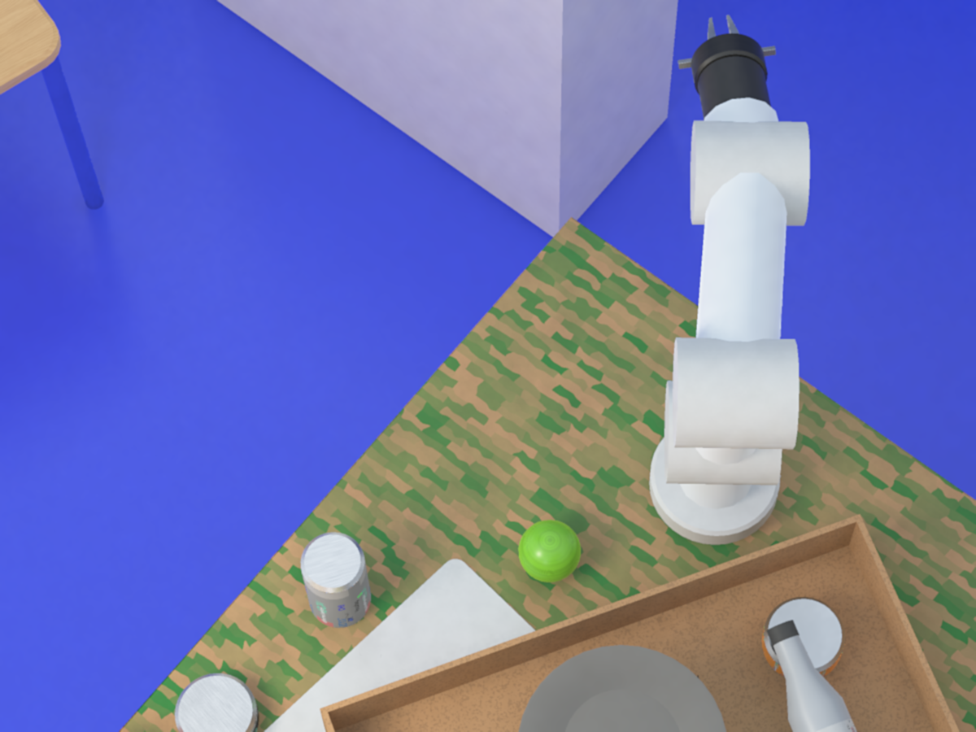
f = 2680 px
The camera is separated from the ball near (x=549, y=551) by 2.8 m.
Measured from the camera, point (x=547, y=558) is 2.8 m away.
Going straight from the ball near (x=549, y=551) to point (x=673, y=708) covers 0.2 m.
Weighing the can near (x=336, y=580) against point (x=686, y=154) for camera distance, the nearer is the can near (x=336, y=580).
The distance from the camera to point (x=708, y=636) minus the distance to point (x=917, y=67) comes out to -1.2 m.
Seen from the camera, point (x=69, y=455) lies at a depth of 3.8 m.
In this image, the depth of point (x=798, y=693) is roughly 2.7 m.
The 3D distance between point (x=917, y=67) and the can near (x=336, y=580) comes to 1.7 m.
